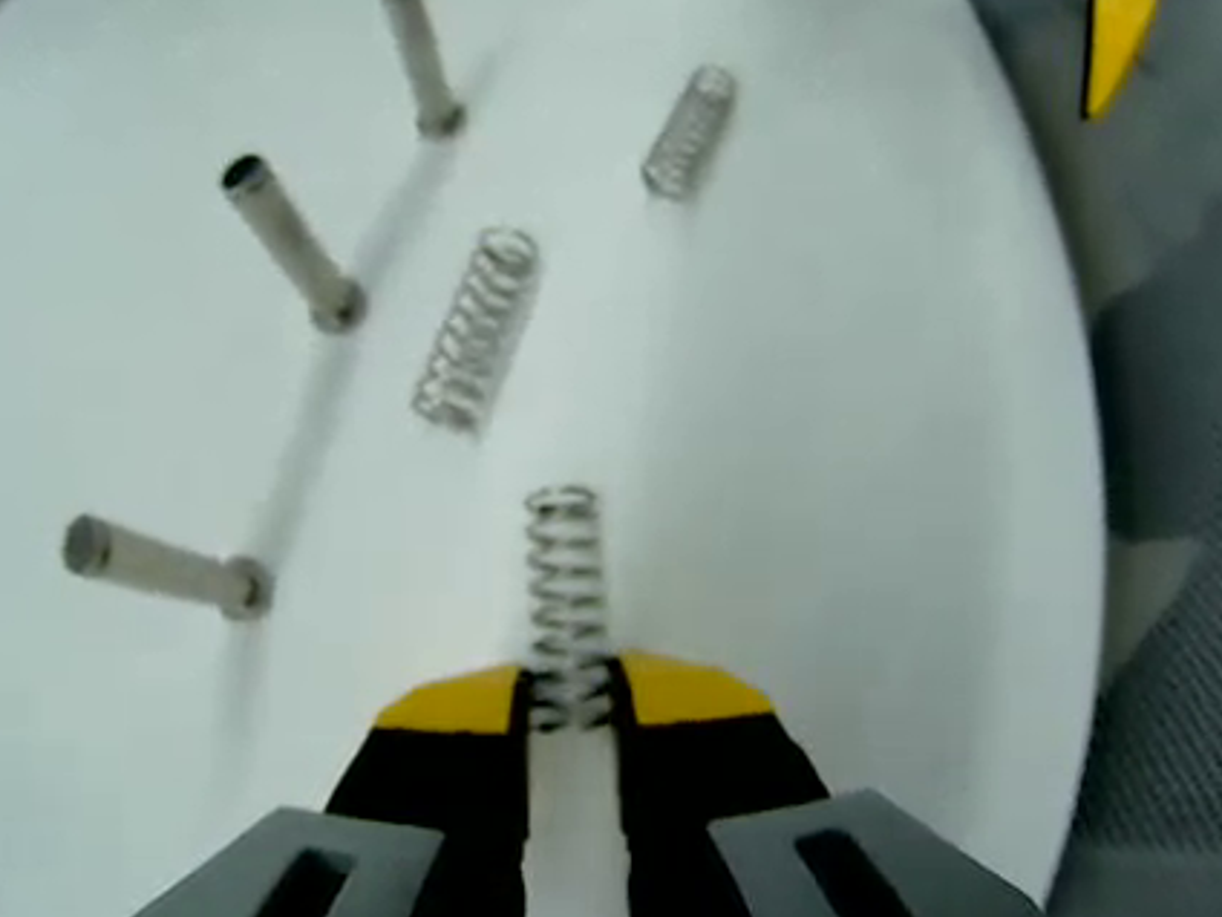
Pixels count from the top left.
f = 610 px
Q: Which horizontal direction in the camera image points from the pins toward the spring: right or left?
A: right
Q: To move the spring onto the spot of the pins by the shortest path, which way does it go in the image, left or right?
A: left
